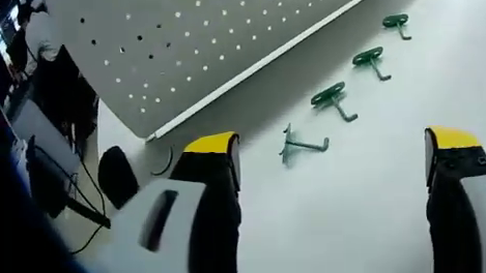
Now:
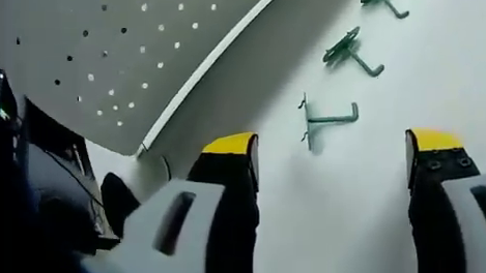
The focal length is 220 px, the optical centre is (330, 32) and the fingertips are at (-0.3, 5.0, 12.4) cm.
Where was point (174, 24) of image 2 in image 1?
[206, 52]
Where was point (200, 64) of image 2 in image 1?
[217, 88]
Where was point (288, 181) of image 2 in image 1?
[261, 184]
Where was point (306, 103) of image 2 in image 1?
[289, 131]
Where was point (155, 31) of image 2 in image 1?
[191, 53]
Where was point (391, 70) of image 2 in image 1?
[364, 119]
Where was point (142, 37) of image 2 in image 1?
[180, 54]
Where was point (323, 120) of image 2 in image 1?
[298, 144]
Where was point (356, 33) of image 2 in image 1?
[342, 87]
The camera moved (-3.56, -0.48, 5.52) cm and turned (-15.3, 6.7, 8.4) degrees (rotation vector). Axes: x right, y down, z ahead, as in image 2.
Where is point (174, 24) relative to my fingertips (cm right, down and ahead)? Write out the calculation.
Match in image 1: (206, 52)
Lens distortion: too large to triangulate
Estimated depth ≈ 15.8 cm
Right of the camera ≈ -13.8 cm
Down from the camera ≈ -0.7 cm
From the fingertips = (right, down, depth) - fingertips = (-13.8, -0.7, 15.8) - (-0.3, 5.0, 12.4) = (-13.5, -5.7, 3.4) cm
Between the fingers? no
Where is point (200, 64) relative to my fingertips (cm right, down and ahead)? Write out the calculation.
Match in image 1: (217, 88)
Lens distortion: too large to triangulate
Estimated depth ≈ 19.9 cm
Right of the camera ≈ -13.6 cm
Down from the camera ≈ 3.4 cm
From the fingertips = (right, down, depth) - fingertips = (-13.6, 3.4, 19.9) - (-0.3, 5.0, 12.4) = (-13.3, -1.6, 7.5) cm
Between the fingers? no
